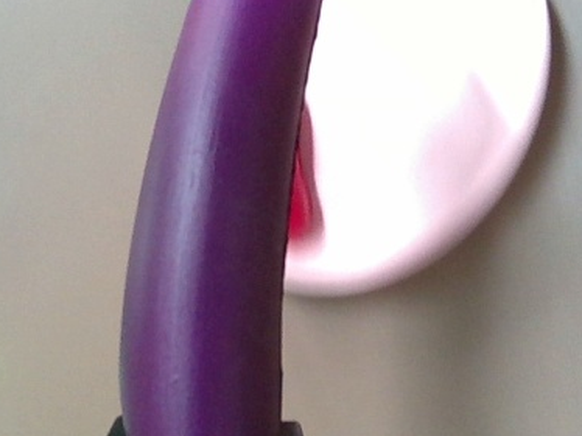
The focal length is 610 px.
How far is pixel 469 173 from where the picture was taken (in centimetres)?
27.5

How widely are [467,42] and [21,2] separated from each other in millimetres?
397

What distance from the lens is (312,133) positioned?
323 millimetres

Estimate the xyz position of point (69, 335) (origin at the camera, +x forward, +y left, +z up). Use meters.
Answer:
(0.415, 0.158, -0.084)

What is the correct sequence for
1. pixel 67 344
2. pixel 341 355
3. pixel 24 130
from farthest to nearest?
pixel 24 130 > pixel 67 344 > pixel 341 355

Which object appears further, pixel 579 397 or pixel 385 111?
pixel 385 111

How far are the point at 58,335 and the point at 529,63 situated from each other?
0.346 meters

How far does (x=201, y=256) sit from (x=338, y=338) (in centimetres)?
19.6

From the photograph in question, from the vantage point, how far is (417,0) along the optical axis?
0.301 metres

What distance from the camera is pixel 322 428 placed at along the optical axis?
11.75 inches

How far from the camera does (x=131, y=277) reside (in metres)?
0.125

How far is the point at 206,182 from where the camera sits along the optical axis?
0.393 feet

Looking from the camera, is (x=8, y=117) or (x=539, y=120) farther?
(x=8, y=117)

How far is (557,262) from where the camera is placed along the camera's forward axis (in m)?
0.254

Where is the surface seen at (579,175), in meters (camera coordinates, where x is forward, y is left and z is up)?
(0.255, -0.117, 0.017)

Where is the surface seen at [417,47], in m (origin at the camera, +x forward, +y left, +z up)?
(0.298, -0.060, 0.081)

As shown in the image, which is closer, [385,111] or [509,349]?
[509,349]

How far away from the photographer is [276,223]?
125 millimetres

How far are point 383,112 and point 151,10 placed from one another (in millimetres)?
201

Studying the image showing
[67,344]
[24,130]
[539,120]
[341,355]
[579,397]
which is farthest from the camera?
[24,130]

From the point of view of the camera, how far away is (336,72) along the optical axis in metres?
0.321

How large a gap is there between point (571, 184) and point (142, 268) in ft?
0.651

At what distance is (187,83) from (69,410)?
0.350 meters
